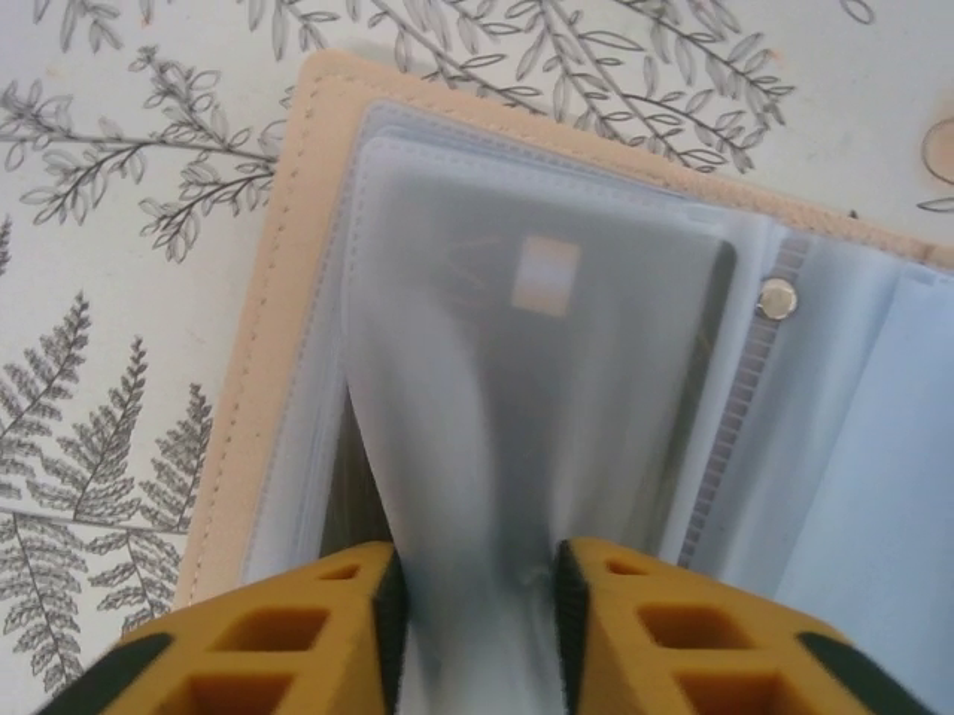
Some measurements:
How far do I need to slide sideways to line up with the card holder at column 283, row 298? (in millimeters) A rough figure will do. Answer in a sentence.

Taken left-right from the claw, the card holder at column 283, row 298 is located 34 mm left.

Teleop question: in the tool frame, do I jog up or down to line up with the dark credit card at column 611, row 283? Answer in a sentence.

In the end effector's frame, pointing straight at the dark credit card at column 611, row 283 requires the gripper to move up.

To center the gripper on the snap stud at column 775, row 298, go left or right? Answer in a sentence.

From the hand's current position, the snap stud at column 775, row 298 is to the right.

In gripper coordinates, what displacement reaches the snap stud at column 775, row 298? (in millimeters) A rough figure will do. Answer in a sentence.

The hand-frame displacement from the fingertips to the snap stud at column 775, row 298 is 46 mm right, 40 mm up and 17 mm forward.

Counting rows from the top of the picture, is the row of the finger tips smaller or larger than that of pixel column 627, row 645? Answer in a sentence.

The row number is smaller for the finger tips.

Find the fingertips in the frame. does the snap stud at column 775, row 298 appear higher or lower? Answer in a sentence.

In the frame, the snap stud at column 775, row 298 appears higher than the fingertips.

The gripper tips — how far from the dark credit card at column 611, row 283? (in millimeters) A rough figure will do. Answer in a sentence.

Right now, the dark credit card at column 611, row 283 is 50 mm from the gripper tips.

